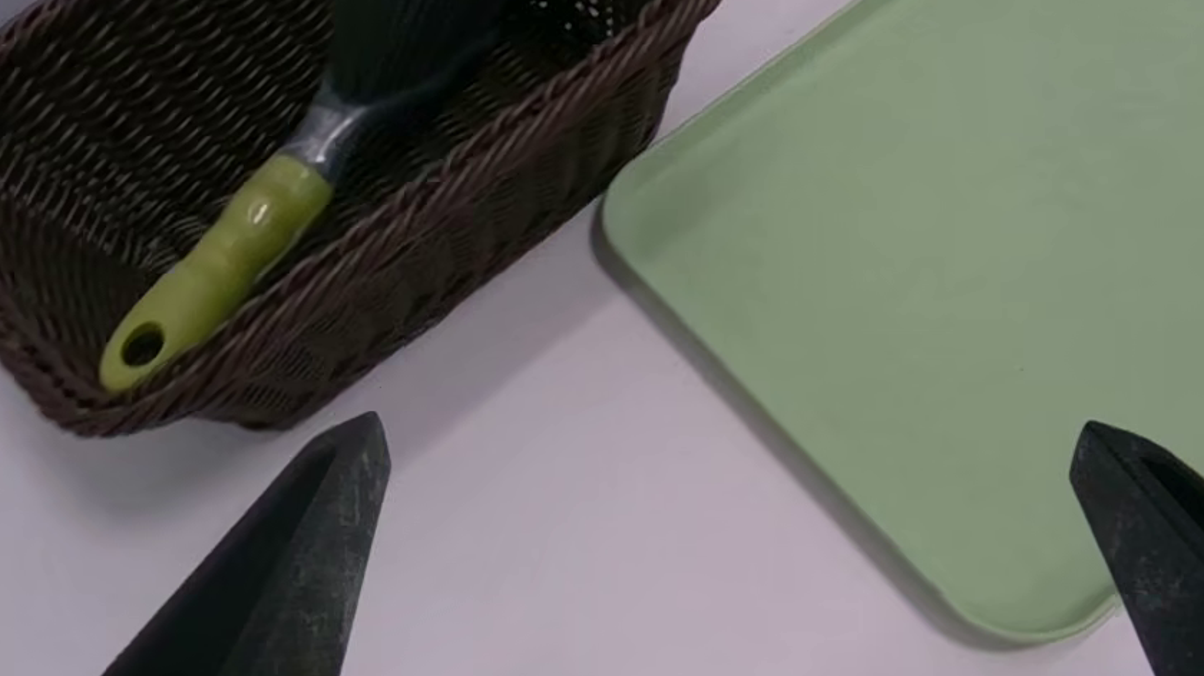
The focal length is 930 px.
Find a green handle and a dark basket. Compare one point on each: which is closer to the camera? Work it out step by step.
Green handle: pixel (194, 298), depth ≈ 32.6 cm
Dark basket: pixel (79, 143), depth ≈ 40.2 cm
Depths: 32.6 < 40.2
Closer to the camera: green handle
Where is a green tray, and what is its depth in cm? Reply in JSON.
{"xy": [1118, 186], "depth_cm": 38.0}
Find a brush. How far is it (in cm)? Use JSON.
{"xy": [417, 0], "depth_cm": 34.3}
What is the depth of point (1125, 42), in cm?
40.4
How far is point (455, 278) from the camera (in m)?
0.394
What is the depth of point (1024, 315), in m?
0.367
